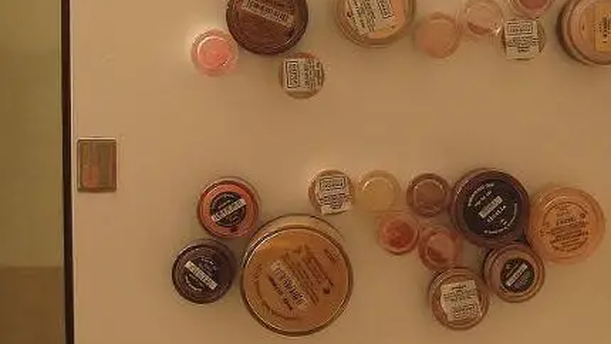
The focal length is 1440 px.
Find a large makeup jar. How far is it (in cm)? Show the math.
Pixel: (296, 275)
Opposite edges: (293, 336), (299, 213)
Size in pixels = sqrt((299 - 293)**2 + (336 - 213)**2) = 123 px
True size ~ 6.7 cm
Depth = focal length * true size / size in pixels = 1440 * 6.7 / 123 = 78.4 cm
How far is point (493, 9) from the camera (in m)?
0.809
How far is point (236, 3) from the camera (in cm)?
78.3
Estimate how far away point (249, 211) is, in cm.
79.0
